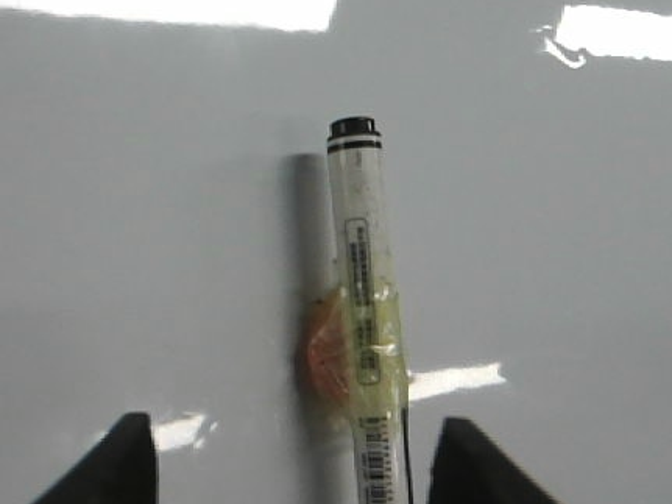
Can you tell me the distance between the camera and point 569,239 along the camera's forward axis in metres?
0.296

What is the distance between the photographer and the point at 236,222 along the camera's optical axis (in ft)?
0.715

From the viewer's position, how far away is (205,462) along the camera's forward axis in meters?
0.207

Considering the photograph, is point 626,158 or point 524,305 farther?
point 626,158

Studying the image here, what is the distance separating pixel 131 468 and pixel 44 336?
0.336ft

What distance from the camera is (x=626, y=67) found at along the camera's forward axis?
12.61 inches

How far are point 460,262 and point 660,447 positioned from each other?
12.7cm

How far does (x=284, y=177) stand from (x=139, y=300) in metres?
0.058

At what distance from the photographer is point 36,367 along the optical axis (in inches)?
7.25

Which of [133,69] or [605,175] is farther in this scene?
[605,175]

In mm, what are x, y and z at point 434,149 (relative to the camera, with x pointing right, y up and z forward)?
(33, 35, 261)

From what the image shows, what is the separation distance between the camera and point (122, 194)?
0.199 meters

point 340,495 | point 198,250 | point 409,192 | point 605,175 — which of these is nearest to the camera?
point 198,250

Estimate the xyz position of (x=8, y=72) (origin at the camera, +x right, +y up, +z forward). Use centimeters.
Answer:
(-8.0, 4.4, 18.5)

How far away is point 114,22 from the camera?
0.201 meters

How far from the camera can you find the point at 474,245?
269 millimetres

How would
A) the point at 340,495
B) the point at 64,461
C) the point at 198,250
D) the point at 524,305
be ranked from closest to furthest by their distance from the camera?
the point at 64,461, the point at 198,250, the point at 340,495, the point at 524,305

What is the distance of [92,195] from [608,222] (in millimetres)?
204

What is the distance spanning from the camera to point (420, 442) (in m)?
0.250

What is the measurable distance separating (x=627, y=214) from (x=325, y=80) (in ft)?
0.486

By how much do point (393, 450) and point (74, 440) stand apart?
8.4 cm

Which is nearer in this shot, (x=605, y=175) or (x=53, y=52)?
(x=53, y=52)

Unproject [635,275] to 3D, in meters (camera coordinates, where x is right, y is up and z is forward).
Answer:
(0.120, -0.009, 0.316)
